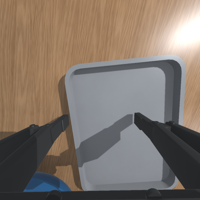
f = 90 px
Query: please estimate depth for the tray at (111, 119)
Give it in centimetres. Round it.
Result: Around 13 centimetres.
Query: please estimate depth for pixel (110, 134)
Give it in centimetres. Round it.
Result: Around 14 centimetres.
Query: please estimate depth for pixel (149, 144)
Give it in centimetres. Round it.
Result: Around 14 centimetres.
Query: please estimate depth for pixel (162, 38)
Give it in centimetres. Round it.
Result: Around 12 centimetres.
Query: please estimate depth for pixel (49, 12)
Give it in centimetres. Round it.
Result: Around 11 centimetres.
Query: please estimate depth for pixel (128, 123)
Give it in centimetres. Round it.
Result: Around 13 centimetres.
